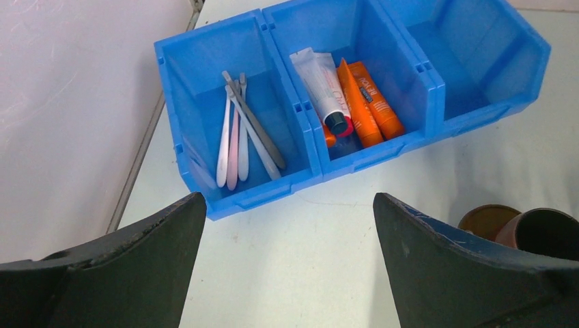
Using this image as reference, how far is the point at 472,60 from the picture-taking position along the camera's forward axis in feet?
1.480

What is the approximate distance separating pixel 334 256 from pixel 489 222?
19.6cm

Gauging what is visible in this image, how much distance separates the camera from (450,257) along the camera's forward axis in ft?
0.255

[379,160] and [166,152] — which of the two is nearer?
[379,160]

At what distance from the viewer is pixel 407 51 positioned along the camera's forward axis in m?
0.359

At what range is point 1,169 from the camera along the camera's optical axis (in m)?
0.302

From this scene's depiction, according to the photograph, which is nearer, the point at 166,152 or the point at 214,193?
the point at 214,193

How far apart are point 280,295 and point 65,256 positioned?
329 mm

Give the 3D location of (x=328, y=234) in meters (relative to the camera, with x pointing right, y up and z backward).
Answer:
(0.049, -0.093, -0.393)

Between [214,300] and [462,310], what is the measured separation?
1.169 feet

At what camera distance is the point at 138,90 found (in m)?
0.489

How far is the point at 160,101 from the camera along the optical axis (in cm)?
53.3

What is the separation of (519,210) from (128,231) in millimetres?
464

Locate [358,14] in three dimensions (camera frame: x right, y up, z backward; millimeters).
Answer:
(101, 225, -440)

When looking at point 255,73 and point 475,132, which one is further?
point 255,73

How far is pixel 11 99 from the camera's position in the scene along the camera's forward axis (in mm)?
304

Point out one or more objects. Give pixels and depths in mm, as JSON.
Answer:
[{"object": "blue plastic bin", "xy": [478, 41], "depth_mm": 431}]

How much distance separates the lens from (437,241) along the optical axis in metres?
0.086
